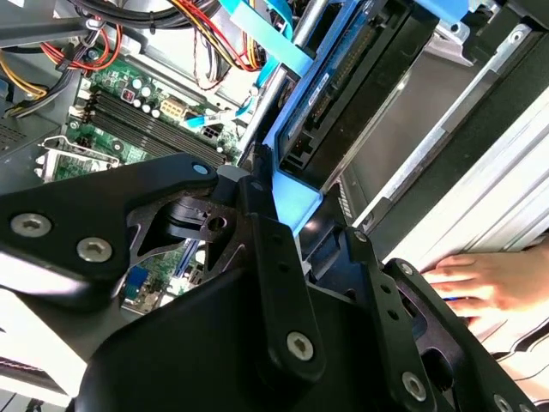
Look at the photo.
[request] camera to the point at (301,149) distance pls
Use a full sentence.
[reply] The depth at the point at (301,149) is 14.1 cm.
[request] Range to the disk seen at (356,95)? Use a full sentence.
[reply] The estimated depth of the disk seen at (356,95) from the camera is 13.1 cm.
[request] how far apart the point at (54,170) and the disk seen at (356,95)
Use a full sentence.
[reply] The 3D distance between the point at (54,170) and the disk seen at (356,95) comes to 31.9 cm.
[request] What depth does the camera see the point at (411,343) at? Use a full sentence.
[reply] The point at (411,343) appears at a camera distance of 7.9 cm.
